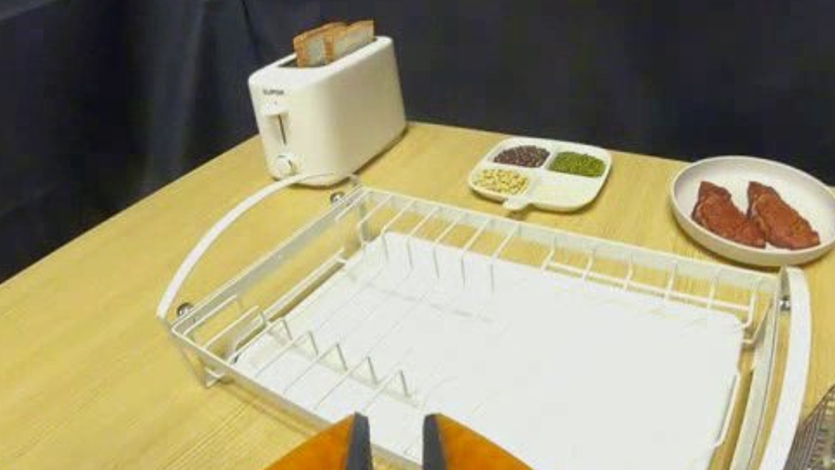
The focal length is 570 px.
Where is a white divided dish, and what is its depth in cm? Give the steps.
Location: (545, 175)
Endpoints: (469, 174), (609, 174)
Size in pixels = 609 − 469 = 140 px
Actual size ≈ 16.4 cm
Depth = focal length × actual size ÷ size in pixels = 570 × 16.4 ÷ 140 = 66.8 cm
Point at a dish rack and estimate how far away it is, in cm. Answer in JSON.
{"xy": [481, 322], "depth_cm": 42.9}
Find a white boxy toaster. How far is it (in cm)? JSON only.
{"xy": [329, 111], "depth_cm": 63.4}
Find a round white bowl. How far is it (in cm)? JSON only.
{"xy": [756, 208], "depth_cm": 49.5}
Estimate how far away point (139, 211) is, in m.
0.686
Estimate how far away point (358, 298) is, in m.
0.476
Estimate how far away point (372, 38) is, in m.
0.724
